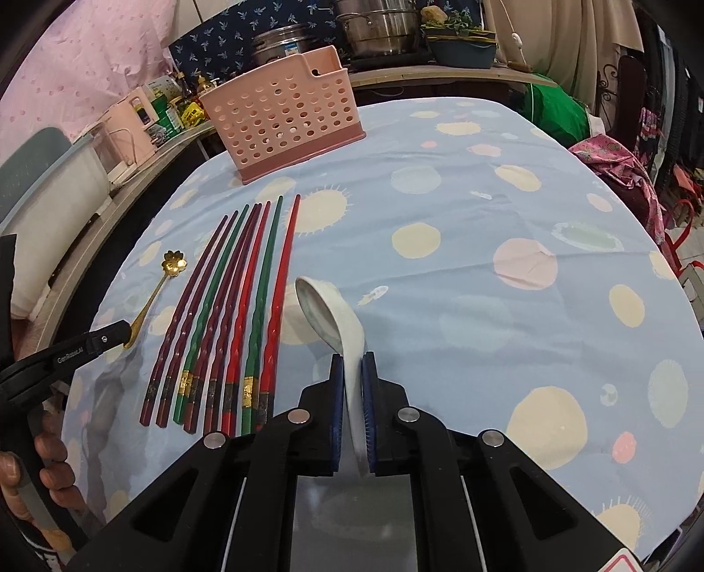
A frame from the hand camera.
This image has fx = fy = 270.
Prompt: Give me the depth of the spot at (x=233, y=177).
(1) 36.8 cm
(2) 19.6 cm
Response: (1)

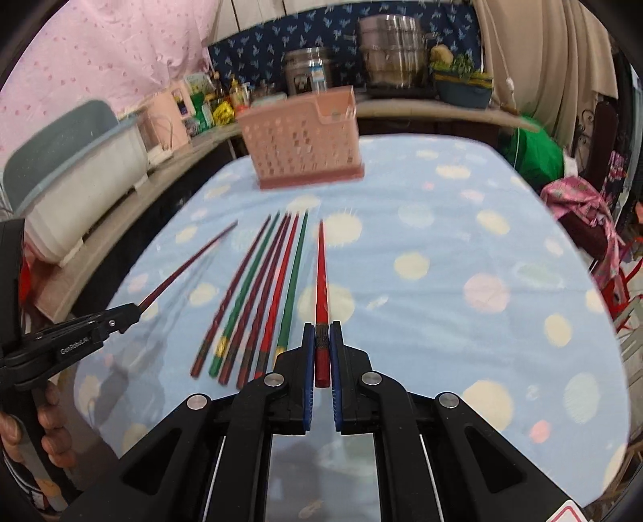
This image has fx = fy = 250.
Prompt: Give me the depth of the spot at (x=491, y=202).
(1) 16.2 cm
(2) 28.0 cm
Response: (2)

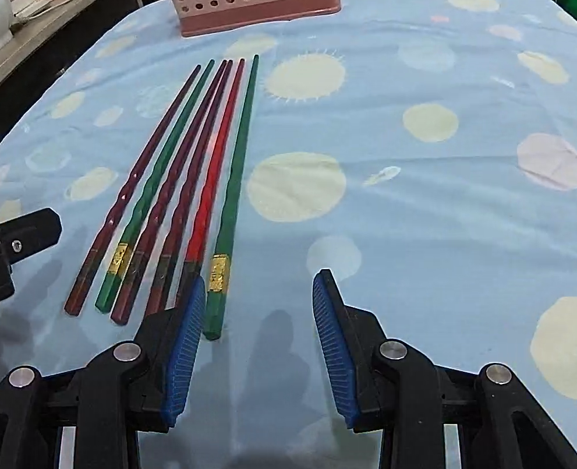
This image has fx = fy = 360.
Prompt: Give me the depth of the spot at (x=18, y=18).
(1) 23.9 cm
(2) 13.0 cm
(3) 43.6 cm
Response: (3)

